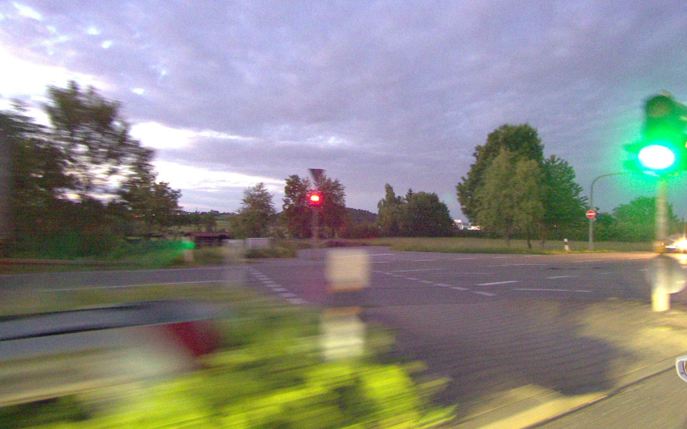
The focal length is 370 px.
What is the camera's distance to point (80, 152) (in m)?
13.9

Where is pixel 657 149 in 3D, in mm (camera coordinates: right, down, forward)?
(4962, -983, 5819)

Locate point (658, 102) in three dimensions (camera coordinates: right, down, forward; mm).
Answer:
(4831, -1648, 5653)

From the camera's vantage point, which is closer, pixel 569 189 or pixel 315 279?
pixel 315 279

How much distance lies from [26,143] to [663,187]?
557 inches

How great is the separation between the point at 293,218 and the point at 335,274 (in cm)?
6844

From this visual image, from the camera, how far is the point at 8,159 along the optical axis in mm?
8446

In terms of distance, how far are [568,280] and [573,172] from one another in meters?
29.3

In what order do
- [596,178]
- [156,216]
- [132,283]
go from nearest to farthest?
[132,283]
[596,178]
[156,216]

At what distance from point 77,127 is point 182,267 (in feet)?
21.0

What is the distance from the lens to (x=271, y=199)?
71670 millimetres

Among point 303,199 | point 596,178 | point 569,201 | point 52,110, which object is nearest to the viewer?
point 52,110

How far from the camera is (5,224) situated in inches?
329

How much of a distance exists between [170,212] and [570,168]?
56.5 meters

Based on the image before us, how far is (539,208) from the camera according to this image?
99.3ft

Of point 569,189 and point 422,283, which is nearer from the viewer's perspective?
point 422,283

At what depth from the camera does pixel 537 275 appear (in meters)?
11.7

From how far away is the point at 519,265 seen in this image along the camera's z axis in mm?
15052

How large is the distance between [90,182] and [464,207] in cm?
3243

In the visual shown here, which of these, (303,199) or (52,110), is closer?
(52,110)

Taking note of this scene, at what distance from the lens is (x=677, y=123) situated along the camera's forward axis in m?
6.03

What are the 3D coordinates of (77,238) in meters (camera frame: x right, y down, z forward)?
(-10.67, 0.91, 14.66)

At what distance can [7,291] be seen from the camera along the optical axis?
774cm
